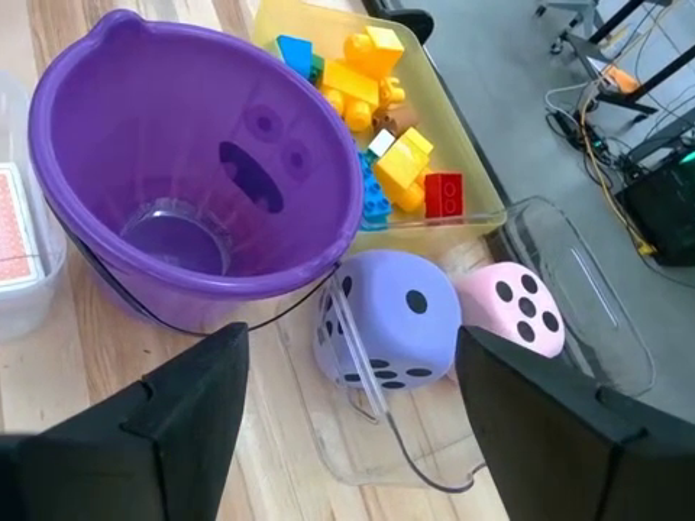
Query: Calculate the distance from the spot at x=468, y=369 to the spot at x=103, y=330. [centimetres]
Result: 26.2 centimeters.
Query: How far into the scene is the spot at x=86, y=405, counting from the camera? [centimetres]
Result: 26.6 centimeters.
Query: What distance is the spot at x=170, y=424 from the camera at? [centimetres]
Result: 6.1 centimeters.
